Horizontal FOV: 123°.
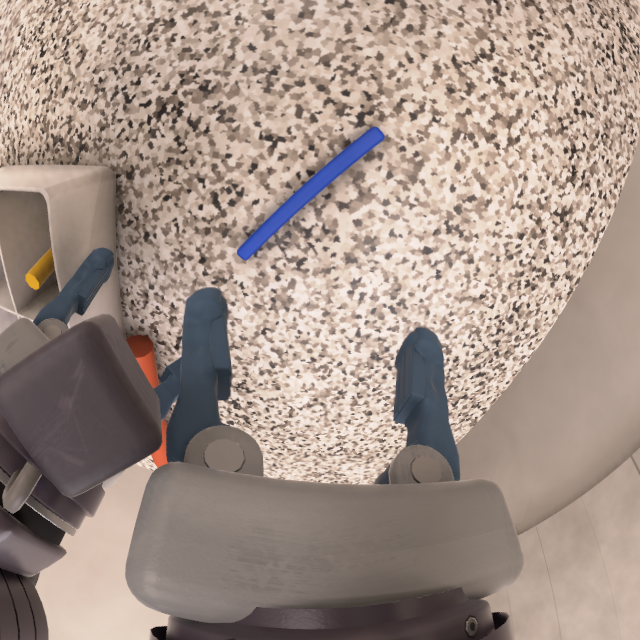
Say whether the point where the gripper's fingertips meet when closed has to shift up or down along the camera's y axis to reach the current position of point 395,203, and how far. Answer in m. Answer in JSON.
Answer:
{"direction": "up", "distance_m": 0.077}

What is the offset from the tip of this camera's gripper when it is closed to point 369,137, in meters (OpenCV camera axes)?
(0.029, -0.106, 0.022)

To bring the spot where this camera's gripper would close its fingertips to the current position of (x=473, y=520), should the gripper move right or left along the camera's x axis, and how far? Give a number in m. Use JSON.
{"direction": "right", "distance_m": 0.030}

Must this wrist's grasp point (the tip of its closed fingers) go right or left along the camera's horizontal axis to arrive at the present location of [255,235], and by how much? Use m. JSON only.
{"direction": "left", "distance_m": 0.040}

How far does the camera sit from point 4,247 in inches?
5.01

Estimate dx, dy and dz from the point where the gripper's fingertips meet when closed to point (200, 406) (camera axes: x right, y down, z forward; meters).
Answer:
(-0.030, 0.019, -0.053)

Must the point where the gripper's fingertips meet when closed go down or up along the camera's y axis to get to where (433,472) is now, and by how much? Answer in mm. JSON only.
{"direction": "down", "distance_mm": 36}

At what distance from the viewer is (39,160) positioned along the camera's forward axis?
14.6 cm

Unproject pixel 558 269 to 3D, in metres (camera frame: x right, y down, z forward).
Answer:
(0.198, -0.042, 0.191)

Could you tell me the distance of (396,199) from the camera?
174 millimetres

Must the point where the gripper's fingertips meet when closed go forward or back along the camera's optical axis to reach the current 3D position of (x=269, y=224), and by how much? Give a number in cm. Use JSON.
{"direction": "forward", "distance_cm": 5.4}

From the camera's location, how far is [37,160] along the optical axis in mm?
146

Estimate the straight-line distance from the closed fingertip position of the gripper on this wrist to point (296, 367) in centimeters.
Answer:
14.0

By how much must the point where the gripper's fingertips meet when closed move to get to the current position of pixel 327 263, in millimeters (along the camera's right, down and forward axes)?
(6, -42, 78)

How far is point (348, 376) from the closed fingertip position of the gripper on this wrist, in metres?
0.147

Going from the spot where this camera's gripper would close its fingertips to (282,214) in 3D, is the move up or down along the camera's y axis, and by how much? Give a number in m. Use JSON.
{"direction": "up", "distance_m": 0.068}

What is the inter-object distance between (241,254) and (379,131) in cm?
11.5

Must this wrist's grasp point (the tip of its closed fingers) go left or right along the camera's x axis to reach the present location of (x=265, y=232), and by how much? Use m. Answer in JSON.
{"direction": "left", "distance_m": 0.033}
